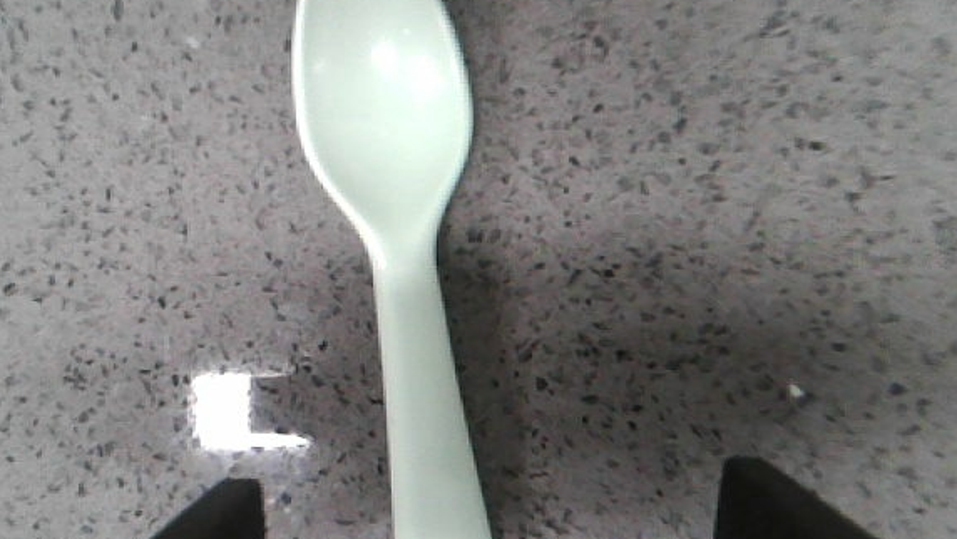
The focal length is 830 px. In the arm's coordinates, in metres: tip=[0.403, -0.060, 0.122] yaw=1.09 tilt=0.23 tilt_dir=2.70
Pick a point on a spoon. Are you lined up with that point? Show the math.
Spoon: pixel (380, 81)
Spot straight below the gripper: (486, 425)
Error right in the picture ~ -0.020 m
Error up in the picture ~ 0.067 m
Picture right, in the arm's axes = (cos(yaw), sin(yaw)) = (cos(1.09), sin(1.09)) = (0.462, 0.887)
Picture up, in the arm's axes = (-sin(yaw), cos(yaw)) = (-0.887, 0.462)
Move = error right * picture right + error up * picture up = -0.020 * (0.462, 0.887) + 0.067 * (-0.887, 0.462) = (-0.069, 0.013) m
Target = tip + move = (0.403, -0.060) + (-0.069, 0.013) = (0.334, -0.047) m
Distance to move = sqrt((-0.069)**2 + 0.013**2) = 0.070 m
Lined up (within 0.02 m)? 0.070 >= 0.02, so no
